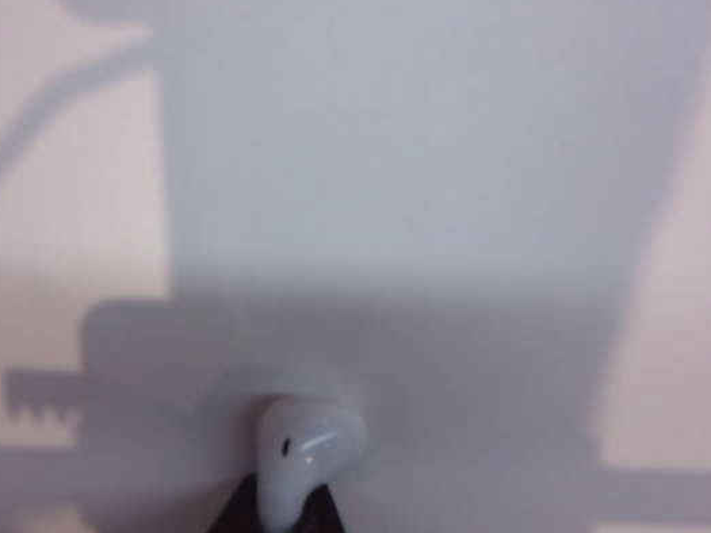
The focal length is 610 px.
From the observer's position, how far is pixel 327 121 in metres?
0.093

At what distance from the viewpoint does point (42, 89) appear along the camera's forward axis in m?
0.092

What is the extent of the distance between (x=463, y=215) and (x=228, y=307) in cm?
4.1

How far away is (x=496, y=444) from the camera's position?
10.6cm

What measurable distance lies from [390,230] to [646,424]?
0.054 meters

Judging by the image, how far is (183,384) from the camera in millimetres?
104

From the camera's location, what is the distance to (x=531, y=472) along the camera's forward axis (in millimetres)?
107

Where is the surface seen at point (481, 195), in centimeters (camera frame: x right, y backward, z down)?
(1.9, -9.5, -1.1)

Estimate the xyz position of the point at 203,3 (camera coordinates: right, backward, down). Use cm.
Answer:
(-2.2, -8.9, -3.8)

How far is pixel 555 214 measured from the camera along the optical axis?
96 mm

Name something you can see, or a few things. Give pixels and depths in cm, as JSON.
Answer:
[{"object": "wireless earphone", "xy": [297, 461], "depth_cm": 9.8}]

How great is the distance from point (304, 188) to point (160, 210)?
0.023 metres

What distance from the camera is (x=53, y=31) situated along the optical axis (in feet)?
0.296

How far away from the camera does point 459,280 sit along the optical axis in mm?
99
